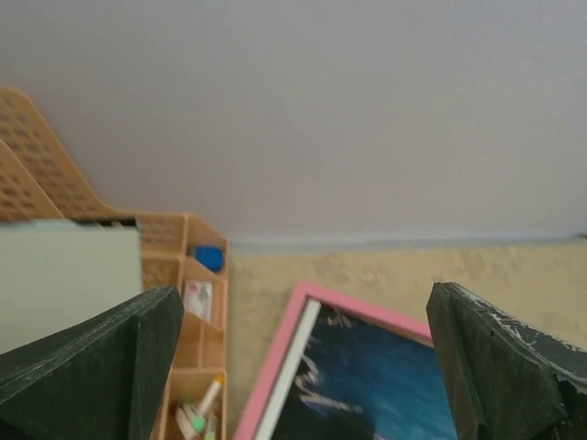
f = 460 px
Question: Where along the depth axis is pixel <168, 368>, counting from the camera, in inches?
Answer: 5.6 inches.

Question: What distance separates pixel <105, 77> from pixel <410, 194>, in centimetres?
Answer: I get 48.6 centimetres.

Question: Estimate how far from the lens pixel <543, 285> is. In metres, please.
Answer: About 0.819 metres from the camera.

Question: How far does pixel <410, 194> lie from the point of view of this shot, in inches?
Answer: Its depth is about 29.9 inches.

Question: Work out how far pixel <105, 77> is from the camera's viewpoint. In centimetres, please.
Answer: It's about 53.7 centimetres away.

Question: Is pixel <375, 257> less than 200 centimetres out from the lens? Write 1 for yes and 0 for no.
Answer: 1

